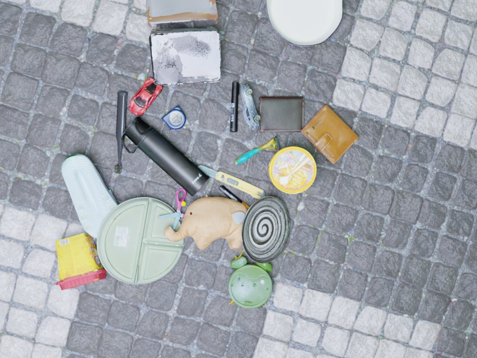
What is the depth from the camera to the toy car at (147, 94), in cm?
118.9
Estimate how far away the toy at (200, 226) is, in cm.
118.4
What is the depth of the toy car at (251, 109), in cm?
120.0
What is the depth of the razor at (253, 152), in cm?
122.1
